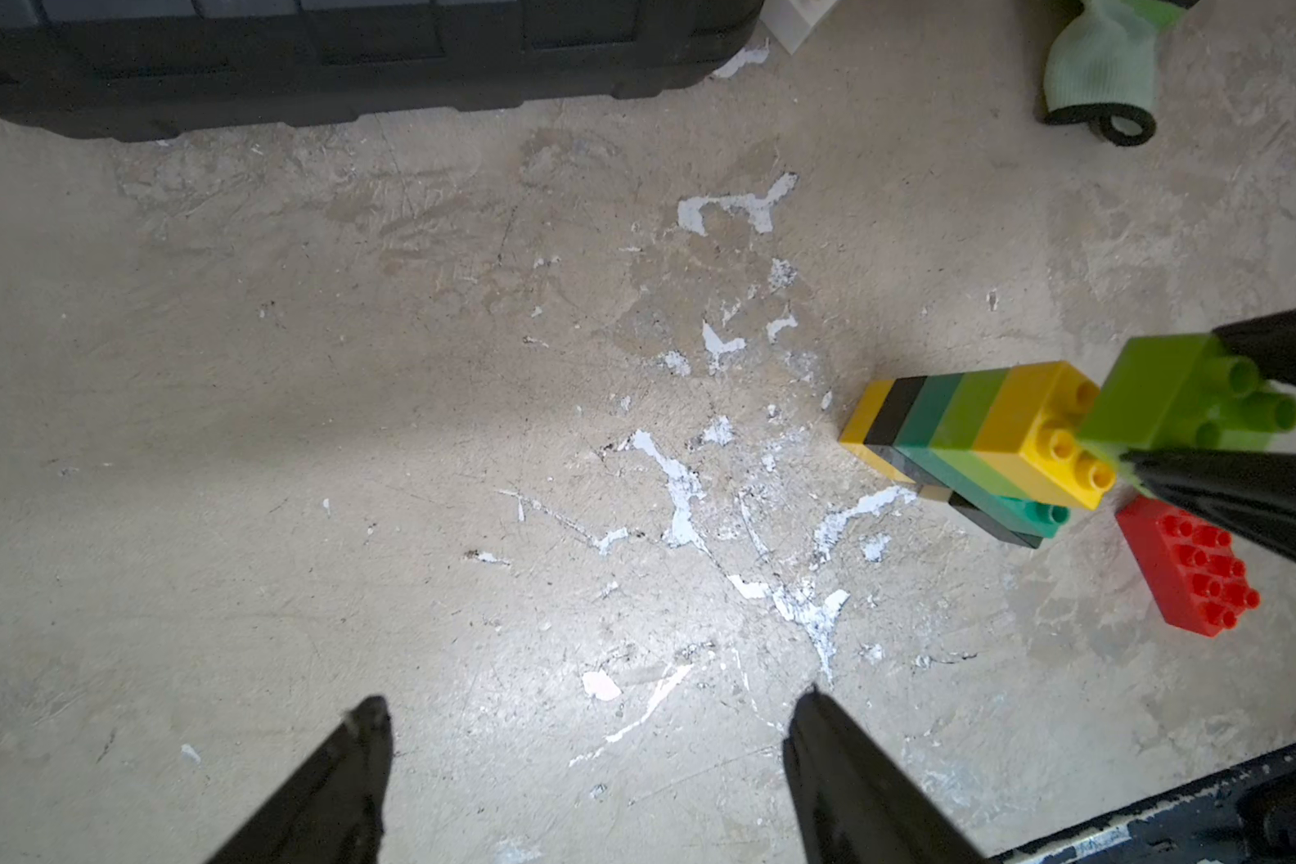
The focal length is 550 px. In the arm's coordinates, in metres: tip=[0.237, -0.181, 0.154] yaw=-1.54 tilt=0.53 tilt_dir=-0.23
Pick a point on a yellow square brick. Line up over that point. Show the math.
Yellow square brick: at (1027, 444)
Spot straight below the gripper: (553, 558)
Gap right in the image ≈ 0.135 m
Gap up in the image ≈ 0.045 m
Image right, in the arm's axes = (cos(yaw), sin(yaw)) = (cos(-1.54), sin(-1.54)) = (0.031, -1.000)
Image up, in the arm's axes = (-sin(yaw), cos(yaw)) = (1.000, 0.031)
Move = gap right · image right + gap up · image up = 0.135 · (0.031, -1.000) + 0.045 · (1.000, 0.031) = (0.049, -0.134) m
New position = tip + move = (0.237, -0.181) + (0.049, -0.134) = (0.286, -0.315) m
Length of the move = √(0.049² + (-0.134)²) = 0.143 m
Lined up before moving (within 0.02 m)? 0.143 ≥ 0.02, so no
